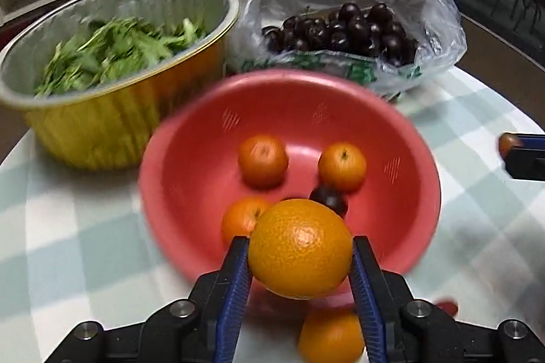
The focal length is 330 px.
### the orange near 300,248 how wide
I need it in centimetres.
3.5 cm.

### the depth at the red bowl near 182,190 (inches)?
8.6 in.

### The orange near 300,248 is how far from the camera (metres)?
0.101 m.

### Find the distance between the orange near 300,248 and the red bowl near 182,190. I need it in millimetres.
143 mm.

